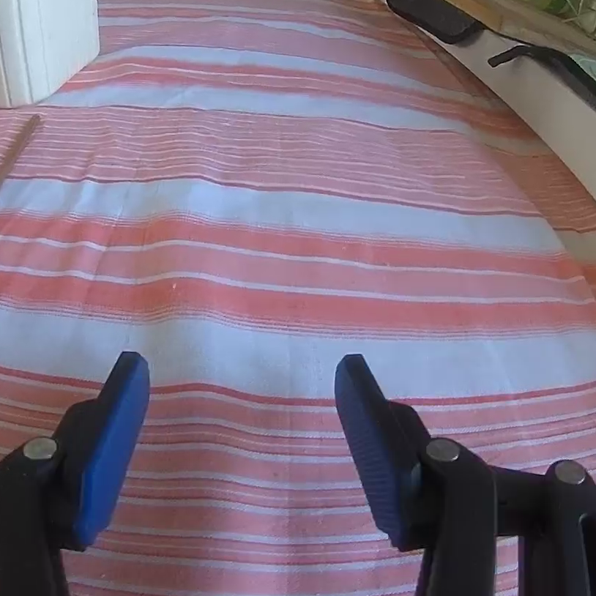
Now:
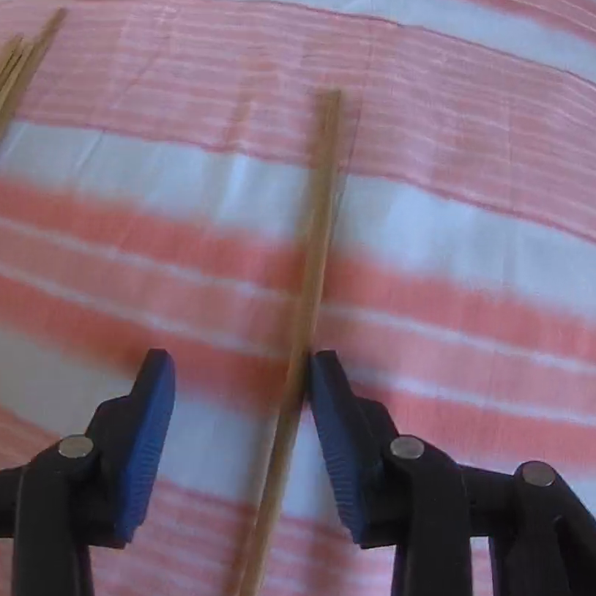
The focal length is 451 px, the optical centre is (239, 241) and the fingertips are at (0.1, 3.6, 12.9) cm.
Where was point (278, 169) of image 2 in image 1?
[114, 185]
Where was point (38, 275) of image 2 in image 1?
out of view
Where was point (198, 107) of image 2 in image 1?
[60, 161]
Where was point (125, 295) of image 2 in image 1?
[6, 258]
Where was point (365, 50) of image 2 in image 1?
[175, 123]
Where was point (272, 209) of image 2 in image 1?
[109, 205]
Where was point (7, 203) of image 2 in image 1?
out of view
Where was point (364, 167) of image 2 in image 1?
[172, 175]
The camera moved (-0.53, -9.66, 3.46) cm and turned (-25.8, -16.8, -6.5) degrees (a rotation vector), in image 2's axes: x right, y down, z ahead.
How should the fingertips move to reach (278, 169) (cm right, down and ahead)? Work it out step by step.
Match in image 1: (114, 185)
Lens distortion: small
Corrected for the turn = (114, 185) rotated by (25.8, 16.8, 6.5) degrees = (262, -53)
Disparity in y = -53 - 169 = -222 px
Pixels from centre = -53 - 241 = -294 px
Depth = (focal length * move down - pixels from centre * move ahead) / disparity = (451 * (-9.66) - (-294) * 3.46) / (-222) = (-4356.66 - (-1017.24)) / (-222) = -3339.42 / (-222) = 15.0 cm
Right of the camera = (x - centre x) * depth / focal length = (278 - 239) * 15.0 / 451 = 1.3 cm
Down from the camera = (y - centre y) * depth / focal length = (169 - 241) * 15.0 / 451 = -2.4 cm
From the fingertips = (right, down, depth) - fingertips = (1.3, -2.4, 15.0) - (0.1, 3.6, 12.9) = (1.2, -6.0, 2.1) cm
Between the fingers? no
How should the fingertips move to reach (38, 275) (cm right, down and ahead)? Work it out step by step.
Match in image 1: out of view, so can't triangulate
Estimated depth ≈ 14.4 cm
Right of the camera ≈ -6.9 cm
Down from the camera ≈ 1.2 cm
From the fingertips = (right, down, depth) - fingertips = (-6.9, 1.2, 14.4) - (0.1, 3.6, 12.9) = (-7.0, -2.4, 1.5) cm
Between the fingers? no
